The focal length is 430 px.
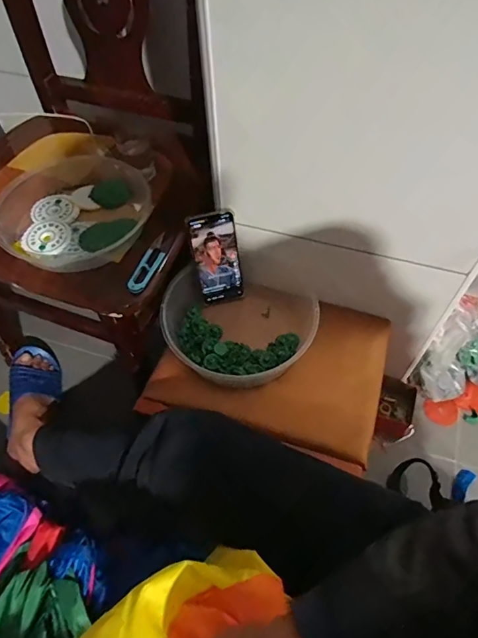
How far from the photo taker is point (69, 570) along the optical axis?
635 mm

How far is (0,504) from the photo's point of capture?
0.680 metres

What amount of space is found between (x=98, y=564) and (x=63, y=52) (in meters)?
0.882

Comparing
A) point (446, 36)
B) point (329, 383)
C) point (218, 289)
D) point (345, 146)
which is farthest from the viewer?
point (218, 289)

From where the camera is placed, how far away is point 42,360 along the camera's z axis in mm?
945

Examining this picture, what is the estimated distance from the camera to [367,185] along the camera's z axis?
0.625m

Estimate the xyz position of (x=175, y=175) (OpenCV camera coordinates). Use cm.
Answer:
(-11.2, -25.4, 77.1)

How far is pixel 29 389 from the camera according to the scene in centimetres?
88.9

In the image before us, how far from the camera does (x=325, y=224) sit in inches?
26.31

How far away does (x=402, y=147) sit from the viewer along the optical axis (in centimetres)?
57.2

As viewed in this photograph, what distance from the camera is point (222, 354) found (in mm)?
684

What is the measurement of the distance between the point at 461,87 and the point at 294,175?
9.42 inches

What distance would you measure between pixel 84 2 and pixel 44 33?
5.48 inches

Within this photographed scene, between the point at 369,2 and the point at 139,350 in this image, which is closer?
the point at 369,2

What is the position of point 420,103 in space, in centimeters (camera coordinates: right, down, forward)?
(21.8, -25.8, 52.3)

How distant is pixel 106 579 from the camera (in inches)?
26.37

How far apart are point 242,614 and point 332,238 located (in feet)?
1.661

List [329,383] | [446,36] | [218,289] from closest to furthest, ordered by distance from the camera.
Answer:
[446,36] → [329,383] → [218,289]

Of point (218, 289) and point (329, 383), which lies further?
point (218, 289)

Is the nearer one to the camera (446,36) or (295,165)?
(446,36)

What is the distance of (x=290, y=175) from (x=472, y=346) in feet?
1.819

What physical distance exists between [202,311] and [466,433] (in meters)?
0.613

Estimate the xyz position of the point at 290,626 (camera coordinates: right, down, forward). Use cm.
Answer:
(4.2, 24.8, 34.5)
